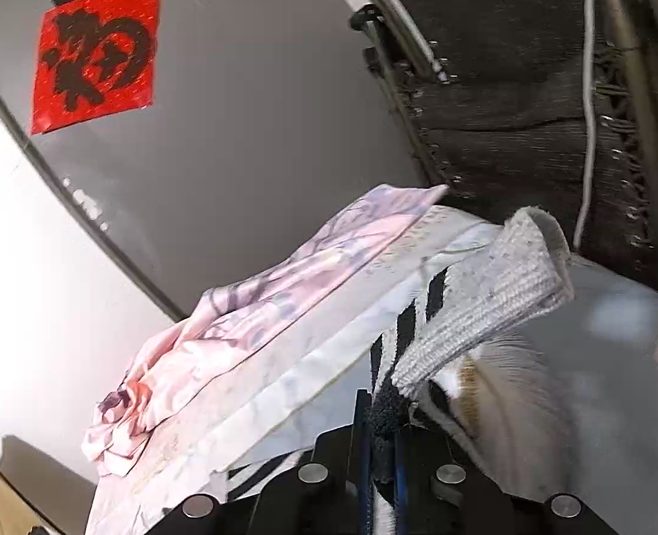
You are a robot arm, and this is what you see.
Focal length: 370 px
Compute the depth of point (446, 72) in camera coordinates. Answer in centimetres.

About 61.9cm.

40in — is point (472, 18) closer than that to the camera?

Yep.

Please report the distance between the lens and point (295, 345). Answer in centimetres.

About 48.9cm.

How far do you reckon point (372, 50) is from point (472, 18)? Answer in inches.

About 10.2in.

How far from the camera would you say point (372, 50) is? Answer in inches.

About 26.5in.

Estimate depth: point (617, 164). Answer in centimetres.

About 29.3cm.

